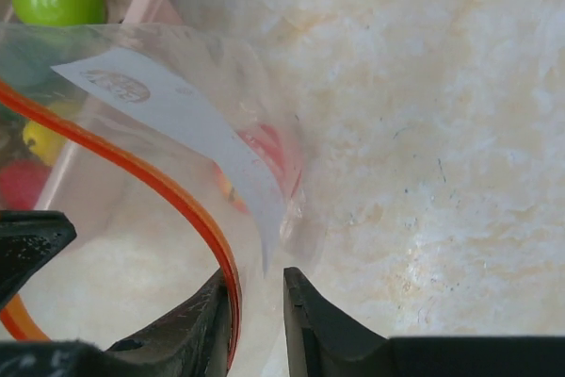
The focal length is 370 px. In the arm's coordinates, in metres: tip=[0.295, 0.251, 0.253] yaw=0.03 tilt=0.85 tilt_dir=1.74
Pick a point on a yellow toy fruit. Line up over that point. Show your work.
Yellow toy fruit: at (45, 143)
Going straight down, the gripper lands at: (298, 234)
Offset right in the picture ≈ -0.221 m
Offset up in the picture ≈ 0.084 m
Picture right, in the arm's axes = (cos(yaw), sin(yaw)) = (cos(0.03), sin(0.03)) = (1.000, 0.030)
Picture up, in the arm's axes = (-sin(yaw), cos(yaw)) = (-0.030, 1.000)
Move = offset right × picture right + offset up × picture up = -0.221 × (1.000, 0.030) + 0.084 × (-0.030, 1.000) = (-0.224, 0.077) m
Goal = tip + move = (0.295, 0.251) + (-0.224, 0.077) = (0.071, 0.328) m
Length of the move = √((-0.224)² + 0.077²) = 0.237 m
Lined up before the move (within 0.02 m)? 0.237 ≥ 0.02, so no
